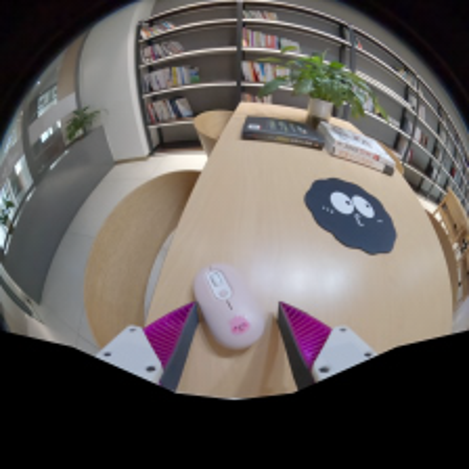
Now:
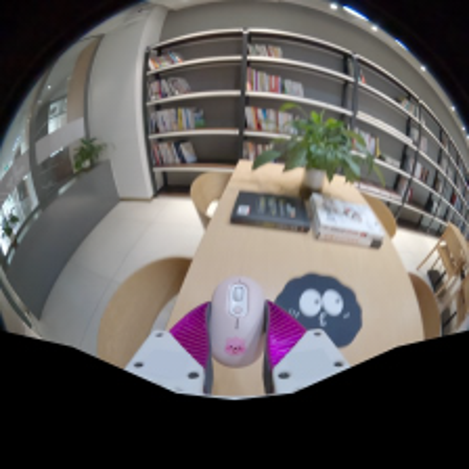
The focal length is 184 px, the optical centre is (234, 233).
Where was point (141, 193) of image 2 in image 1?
[137, 153]
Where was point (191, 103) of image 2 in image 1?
[186, 62]
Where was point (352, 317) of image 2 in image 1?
[386, 223]
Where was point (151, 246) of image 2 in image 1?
hidden
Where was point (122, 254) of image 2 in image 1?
hidden
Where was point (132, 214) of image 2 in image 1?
[129, 174]
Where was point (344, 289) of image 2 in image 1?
[371, 198]
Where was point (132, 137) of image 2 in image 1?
[126, 99]
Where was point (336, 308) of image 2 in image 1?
[368, 212]
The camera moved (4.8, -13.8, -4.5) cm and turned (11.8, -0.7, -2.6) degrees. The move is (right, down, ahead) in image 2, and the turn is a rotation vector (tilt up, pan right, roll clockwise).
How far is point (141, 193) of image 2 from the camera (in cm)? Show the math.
Match in image 1: (137, 153)
Lens distortion: too large to triangulate
Estimated depth ~ 219.4 cm
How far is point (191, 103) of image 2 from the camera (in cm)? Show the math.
Match in image 1: (186, 62)
Lens distortion: too large to triangulate
Estimated depth ~ 170.0 cm
